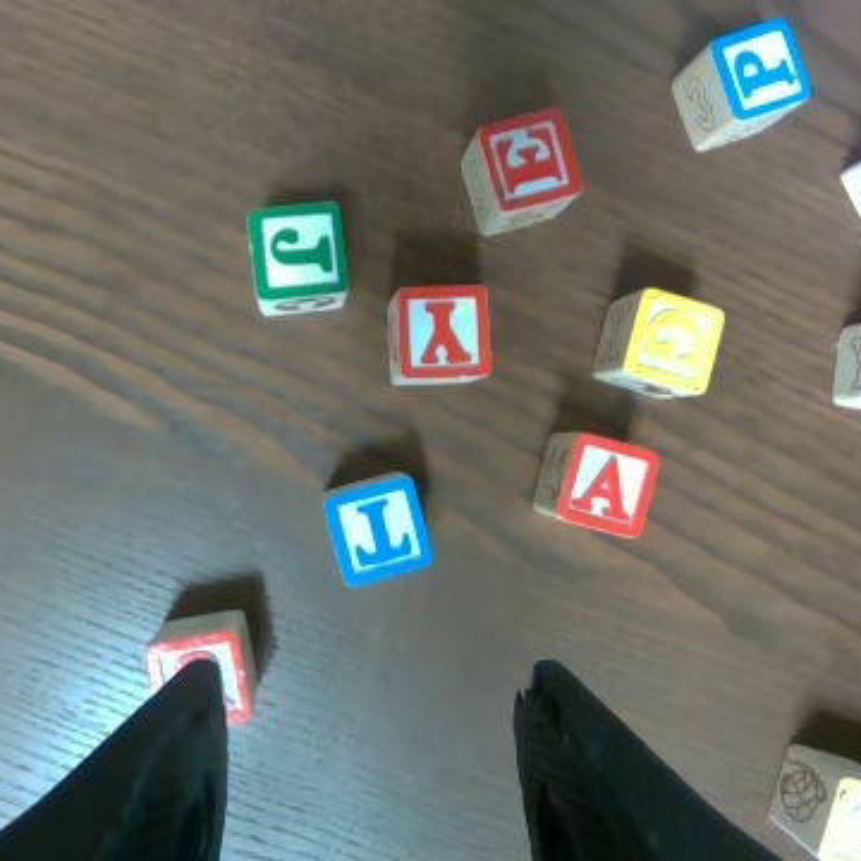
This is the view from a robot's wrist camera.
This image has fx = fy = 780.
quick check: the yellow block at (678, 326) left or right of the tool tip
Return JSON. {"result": "right"}
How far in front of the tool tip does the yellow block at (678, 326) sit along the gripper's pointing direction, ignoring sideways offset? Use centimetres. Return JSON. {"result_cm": 17.9}
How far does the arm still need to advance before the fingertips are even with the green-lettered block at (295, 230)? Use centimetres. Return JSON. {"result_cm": 18.3}
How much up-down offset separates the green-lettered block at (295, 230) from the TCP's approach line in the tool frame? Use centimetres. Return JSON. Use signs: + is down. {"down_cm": -2.0}
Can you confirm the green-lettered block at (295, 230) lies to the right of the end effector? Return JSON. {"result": false}
